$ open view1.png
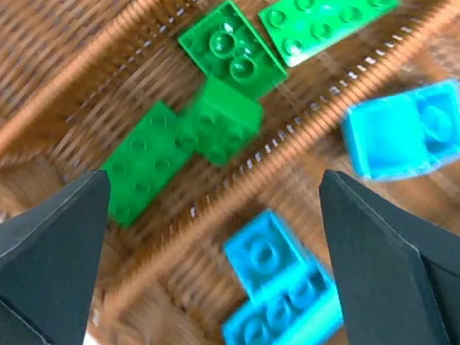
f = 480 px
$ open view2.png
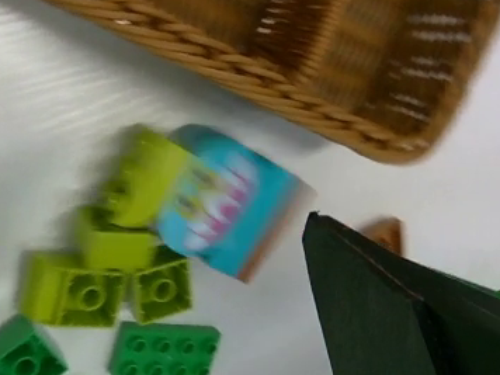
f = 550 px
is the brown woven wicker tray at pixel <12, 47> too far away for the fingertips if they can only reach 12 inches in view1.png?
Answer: no
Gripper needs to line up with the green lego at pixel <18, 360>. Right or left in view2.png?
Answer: left
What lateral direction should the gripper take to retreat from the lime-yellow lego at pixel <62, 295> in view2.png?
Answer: right
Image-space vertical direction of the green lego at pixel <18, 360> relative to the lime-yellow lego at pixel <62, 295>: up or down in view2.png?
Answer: down
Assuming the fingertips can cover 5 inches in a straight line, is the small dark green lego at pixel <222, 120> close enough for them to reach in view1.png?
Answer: yes
